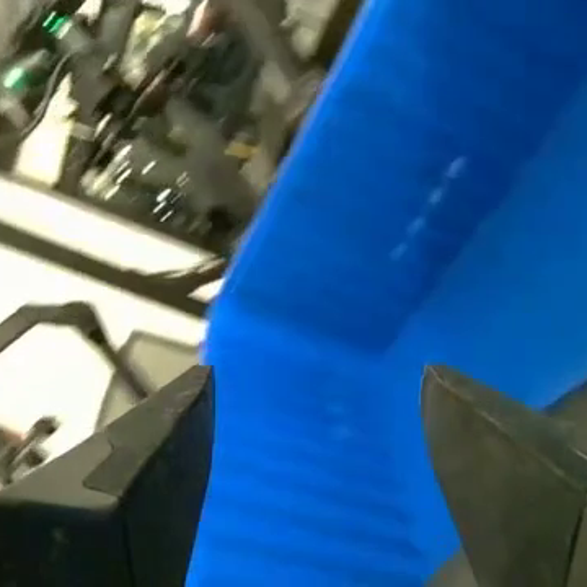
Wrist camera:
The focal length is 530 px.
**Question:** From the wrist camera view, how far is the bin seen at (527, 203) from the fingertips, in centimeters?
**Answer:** 43.9 cm

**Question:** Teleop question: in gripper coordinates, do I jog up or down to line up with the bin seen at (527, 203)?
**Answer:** down

